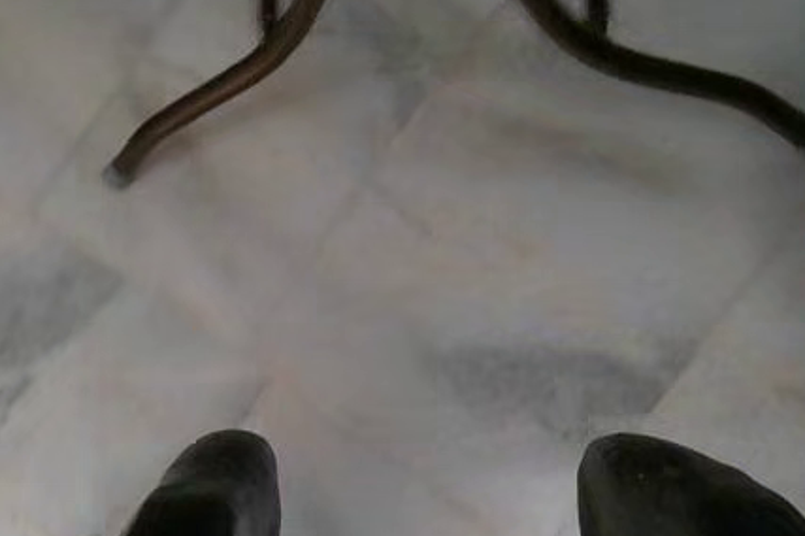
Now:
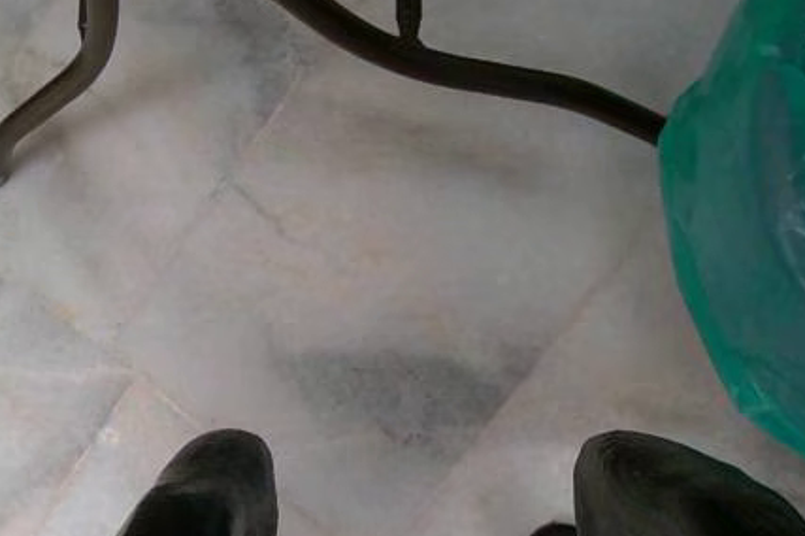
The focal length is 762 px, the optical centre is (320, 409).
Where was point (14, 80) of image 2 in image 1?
[135, 89]
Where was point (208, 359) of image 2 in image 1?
[353, 356]
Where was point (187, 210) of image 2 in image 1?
[326, 211]
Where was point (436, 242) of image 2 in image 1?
[585, 241]
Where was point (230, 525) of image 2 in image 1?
on the gripper
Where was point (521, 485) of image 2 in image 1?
hidden
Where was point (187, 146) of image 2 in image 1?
[324, 150]
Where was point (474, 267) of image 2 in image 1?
[624, 264]
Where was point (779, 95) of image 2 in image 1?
out of view
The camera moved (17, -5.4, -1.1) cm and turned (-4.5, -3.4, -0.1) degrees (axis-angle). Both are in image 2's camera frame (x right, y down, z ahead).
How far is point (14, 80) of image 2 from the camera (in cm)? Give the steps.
In image 1: (135, 89)
Lens distortion: small
With the camera's turn undone = (135, 89) rotated by (4.5, 3.4, 0.1) degrees = (177, 20)
Shift in x = 177 - 14 = 163 px
Pixels from centre = 177 - 320 = -143 px
Depth = (focal length * move right - pixels from centre * move ahead) / shift = (762 * 17 - (-143) * (-1.1)) / 163 = (12954 - 157.3) / 163 = 12796.7 / 163 = 78.5 cm
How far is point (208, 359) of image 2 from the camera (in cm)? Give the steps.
In image 1: (353, 356)
Lens distortion: small
With the camera's turn undone = (353, 356) rotated by (4.5, 3.4, 0.1) degrees = (399, 295)
Shift in x = 399 - 208 = 191 px
Pixels from centre = 399 - 320 = 79 px
Depth = (focal length * move right - pixels from centre * move ahead) / shift = (762 * 17 - 79 * (-1.1)) / 191 = (12954 - (-86.9)) / 191 = 13040.9 / 191 = 68.3 cm
